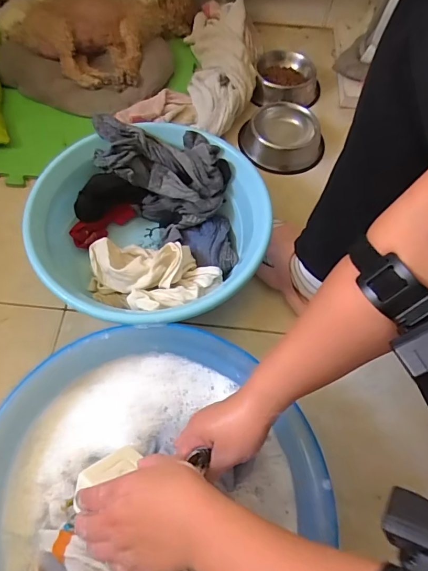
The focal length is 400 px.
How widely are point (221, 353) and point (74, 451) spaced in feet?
0.66

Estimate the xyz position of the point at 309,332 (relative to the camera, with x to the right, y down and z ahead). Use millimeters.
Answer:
(80, 39, 350)

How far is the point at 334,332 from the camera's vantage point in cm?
34.0

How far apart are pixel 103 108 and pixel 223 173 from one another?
0.34 meters

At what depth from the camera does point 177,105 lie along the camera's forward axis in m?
0.80

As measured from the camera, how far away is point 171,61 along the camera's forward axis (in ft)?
3.04

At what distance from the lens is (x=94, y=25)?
820mm

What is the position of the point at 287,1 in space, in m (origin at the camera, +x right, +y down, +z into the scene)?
(0.182, -0.706, 0.967)

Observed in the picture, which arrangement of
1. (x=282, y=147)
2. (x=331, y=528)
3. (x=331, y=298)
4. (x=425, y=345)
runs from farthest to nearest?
(x=282, y=147) → (x=331, y=528) → (x=331, y=298) → (x=425, y=345)

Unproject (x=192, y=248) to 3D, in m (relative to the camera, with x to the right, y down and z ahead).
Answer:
(-0.036, -0.062, 0.649)

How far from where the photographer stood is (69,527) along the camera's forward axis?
1.385 feet

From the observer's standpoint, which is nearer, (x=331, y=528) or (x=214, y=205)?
(x=331, y=528)

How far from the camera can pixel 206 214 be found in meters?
0.64

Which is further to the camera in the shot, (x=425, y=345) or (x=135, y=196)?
(x=135, y=196)

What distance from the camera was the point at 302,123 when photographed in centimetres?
78.8

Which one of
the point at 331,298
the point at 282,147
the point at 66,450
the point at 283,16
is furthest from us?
the point at 283,16

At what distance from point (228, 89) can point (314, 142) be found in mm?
202

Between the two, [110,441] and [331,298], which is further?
[110,441]

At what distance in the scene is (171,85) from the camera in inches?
35.12

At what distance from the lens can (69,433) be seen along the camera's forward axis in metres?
0.47

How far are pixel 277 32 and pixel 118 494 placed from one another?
43.48 inches

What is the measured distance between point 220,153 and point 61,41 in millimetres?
482

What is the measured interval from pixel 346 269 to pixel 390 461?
353 mm
